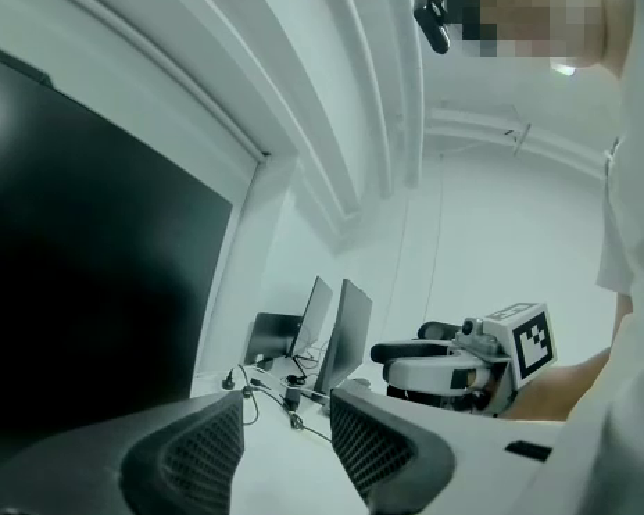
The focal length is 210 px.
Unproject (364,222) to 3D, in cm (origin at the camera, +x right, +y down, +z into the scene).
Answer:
(36.6, -30.3, 183.7)

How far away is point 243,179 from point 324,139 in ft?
1.70

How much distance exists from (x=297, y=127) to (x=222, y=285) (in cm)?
84.8

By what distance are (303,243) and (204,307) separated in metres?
1.03

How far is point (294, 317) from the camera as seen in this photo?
43.84 inches

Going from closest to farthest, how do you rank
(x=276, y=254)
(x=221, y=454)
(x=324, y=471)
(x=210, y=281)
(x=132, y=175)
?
(x=221, y=454), (x=132, y=175), (x=210, y=281), (x=324, y=471), (x=276, y=254)

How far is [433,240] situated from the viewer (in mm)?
1617

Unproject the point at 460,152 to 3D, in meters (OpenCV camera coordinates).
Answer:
(1.290, -1.009, 1.766)

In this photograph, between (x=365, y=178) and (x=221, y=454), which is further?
(x=365, y=178)

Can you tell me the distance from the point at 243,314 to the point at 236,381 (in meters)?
0.31

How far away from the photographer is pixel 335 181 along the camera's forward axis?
4.895ft

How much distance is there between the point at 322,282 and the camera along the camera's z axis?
977 millimetres

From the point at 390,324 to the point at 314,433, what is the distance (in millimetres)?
1206

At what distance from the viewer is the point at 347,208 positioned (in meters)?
1.85

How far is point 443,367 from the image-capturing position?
0.16 metres

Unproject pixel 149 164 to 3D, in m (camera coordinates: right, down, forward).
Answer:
(-0.137, -0.083, 0.135)

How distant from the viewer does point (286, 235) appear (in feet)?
3.37

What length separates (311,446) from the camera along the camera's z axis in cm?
39.3

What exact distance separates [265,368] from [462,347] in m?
0.79

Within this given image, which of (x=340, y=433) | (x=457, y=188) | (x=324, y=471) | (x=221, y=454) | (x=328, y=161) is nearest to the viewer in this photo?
(x=221, y=454)

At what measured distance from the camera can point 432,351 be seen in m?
0.23

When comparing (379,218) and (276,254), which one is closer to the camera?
(276,254)

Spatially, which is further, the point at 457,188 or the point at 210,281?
the point at 457,188
